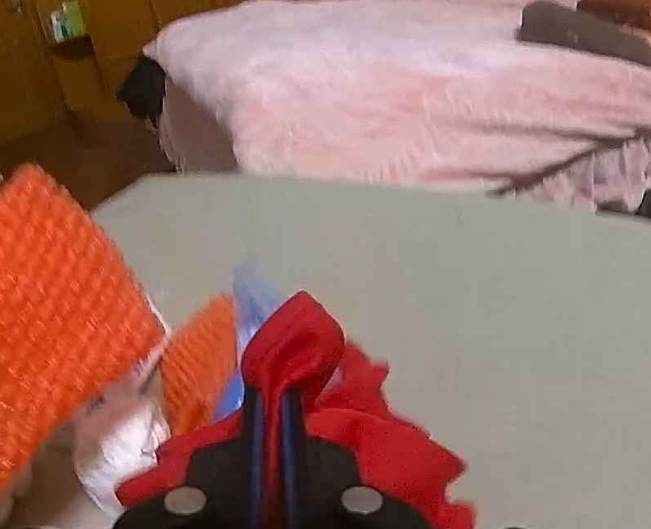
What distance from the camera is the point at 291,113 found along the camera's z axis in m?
0.67

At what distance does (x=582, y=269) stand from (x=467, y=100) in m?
0.43

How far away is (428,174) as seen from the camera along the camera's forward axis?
25.35 inches

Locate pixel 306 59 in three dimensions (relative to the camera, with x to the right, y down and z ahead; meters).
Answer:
(-0.025, -0.333, 0.770)

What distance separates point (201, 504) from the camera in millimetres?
74

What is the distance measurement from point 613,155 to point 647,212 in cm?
16.2

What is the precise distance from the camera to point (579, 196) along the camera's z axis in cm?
80.2

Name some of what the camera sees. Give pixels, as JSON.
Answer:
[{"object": "red cloth", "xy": [309, 368]}]

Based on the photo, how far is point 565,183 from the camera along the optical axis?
76.9cm

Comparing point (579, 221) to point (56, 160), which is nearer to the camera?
point (579, 221)

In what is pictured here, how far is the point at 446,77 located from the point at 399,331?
0.54 m

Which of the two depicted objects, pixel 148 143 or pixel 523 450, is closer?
pixel 523 450

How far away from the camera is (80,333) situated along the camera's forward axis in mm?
167

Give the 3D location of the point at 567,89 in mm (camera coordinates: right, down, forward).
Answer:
(417, -295, 747)

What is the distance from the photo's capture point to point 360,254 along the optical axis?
0.40m

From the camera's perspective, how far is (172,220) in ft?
1.61

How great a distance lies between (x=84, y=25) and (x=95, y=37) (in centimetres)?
11.2

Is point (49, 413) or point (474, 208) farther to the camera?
point (474, 208)
